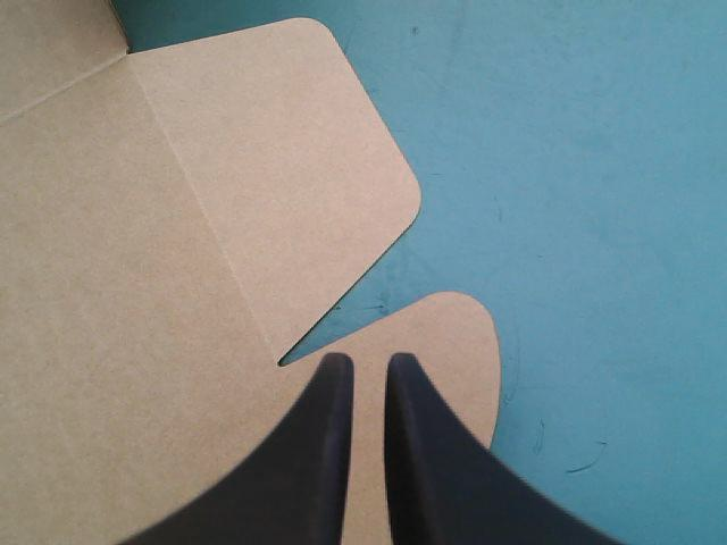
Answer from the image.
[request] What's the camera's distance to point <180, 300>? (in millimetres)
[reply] Approximately 250 millimetres
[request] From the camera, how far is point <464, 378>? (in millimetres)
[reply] Approximately 248 millimetres
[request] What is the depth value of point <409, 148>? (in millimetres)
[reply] Approximately 273 millimetres
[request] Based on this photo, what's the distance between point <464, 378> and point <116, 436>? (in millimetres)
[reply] Approximately 148 millimetres
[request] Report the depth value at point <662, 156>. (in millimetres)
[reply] Approximately 260 millimetres
